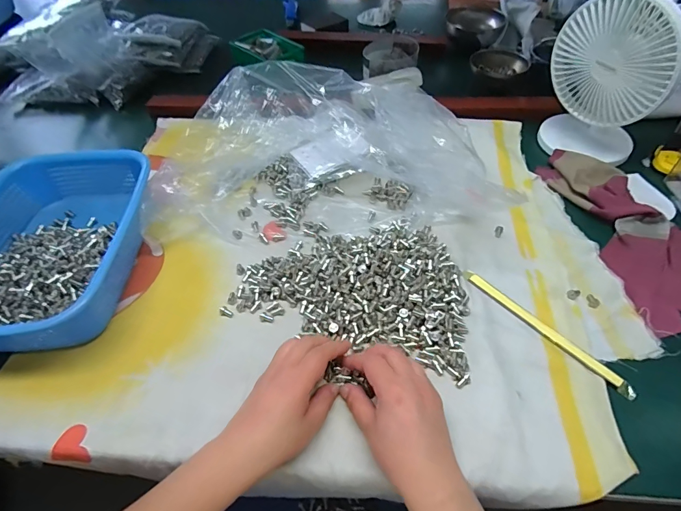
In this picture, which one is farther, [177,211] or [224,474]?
[177,211]

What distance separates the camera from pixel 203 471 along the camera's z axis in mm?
298

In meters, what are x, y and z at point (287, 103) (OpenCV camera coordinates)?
(-0.092, -0.264, 0.662)

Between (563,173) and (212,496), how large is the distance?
600mm

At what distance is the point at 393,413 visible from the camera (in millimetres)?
314

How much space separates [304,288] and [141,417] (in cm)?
20.9

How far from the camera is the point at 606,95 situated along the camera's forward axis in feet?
1.752

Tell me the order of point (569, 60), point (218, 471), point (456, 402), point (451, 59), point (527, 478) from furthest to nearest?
point (451, 59), point (569, 60), point (456, 402), point (527, 478), point (218, 471)

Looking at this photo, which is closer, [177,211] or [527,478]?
[527,478]

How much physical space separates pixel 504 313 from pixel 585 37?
1.320 ft

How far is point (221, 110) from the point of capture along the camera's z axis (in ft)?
1.906

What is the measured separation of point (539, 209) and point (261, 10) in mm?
1776

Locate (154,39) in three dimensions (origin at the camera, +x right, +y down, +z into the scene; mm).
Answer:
(-403, -467, 827)

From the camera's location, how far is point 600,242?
19.22 inches

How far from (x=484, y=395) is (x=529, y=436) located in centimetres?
5.0

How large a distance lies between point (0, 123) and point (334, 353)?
88.0cm

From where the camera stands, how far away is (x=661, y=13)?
44.0 centimetres

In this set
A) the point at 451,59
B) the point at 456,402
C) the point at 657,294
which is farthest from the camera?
the point at 451,59

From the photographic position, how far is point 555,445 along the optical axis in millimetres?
346

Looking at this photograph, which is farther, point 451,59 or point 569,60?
point 451,59

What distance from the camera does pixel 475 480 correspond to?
0.329 m

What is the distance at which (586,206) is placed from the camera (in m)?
0.534

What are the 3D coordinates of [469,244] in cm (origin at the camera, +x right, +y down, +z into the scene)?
(16.9, -1.4, 50.1)
